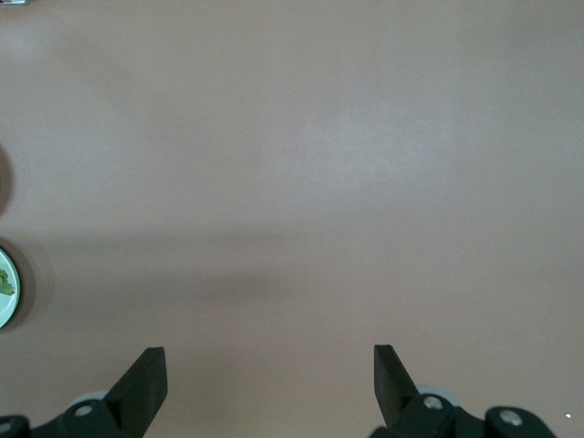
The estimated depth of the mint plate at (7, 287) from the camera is 64.3 centimetres.
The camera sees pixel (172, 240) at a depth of 64.8 centimetres.
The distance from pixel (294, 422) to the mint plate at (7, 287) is 59.2 centimetres.
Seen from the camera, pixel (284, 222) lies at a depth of 63.6 centimetres.
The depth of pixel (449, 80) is 59.6 centimetres.
